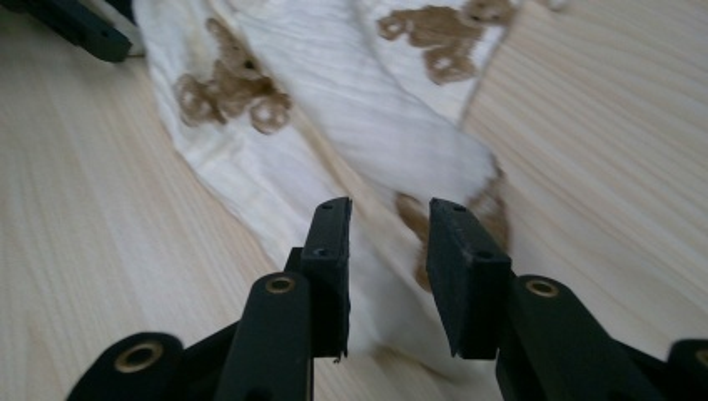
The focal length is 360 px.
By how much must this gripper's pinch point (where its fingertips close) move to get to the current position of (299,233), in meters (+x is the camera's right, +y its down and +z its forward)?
(-0.030, 0.006, 0.030)

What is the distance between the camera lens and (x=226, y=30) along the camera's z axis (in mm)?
183

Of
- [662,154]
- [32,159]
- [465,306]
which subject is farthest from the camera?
[32,159]

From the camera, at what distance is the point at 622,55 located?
0.595 feet

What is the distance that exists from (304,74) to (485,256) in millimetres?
132

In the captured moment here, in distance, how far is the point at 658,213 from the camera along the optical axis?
0.14 meters

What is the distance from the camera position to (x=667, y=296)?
0.425ft

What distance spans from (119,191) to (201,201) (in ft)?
0.14

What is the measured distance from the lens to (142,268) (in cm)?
15.0

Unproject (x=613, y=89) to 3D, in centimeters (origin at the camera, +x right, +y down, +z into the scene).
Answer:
(12.5, -5.3, 17.3)

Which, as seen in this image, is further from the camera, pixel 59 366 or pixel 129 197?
pixel 129 197

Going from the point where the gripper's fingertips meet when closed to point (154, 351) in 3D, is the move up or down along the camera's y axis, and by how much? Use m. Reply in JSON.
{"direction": "down", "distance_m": 0.017}

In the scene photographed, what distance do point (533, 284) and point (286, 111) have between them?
0.14m

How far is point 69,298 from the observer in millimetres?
147

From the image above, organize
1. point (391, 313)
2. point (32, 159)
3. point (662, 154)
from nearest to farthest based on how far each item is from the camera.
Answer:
point (391, 313)
point (662, 154)
point (32, 159)

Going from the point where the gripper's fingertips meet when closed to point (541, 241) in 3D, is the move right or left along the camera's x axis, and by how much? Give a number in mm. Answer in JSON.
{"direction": "right", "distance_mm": 65}

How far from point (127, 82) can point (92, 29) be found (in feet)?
0.10

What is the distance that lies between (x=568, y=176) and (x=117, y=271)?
0.638 ft

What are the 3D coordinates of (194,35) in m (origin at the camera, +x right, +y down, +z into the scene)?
(-0.080, -0.083, 0.182)

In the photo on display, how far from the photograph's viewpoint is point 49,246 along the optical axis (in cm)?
15.9

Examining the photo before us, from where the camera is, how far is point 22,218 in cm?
16.7

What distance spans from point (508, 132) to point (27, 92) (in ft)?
0.86

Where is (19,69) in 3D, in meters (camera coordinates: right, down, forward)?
(-0.200, -0.078, 0.216)

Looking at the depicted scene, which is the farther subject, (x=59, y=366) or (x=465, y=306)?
(x=59, y=366)

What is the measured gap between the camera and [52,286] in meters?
0.15

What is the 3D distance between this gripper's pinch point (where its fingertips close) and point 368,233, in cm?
2.9

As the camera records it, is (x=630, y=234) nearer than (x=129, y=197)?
Yes
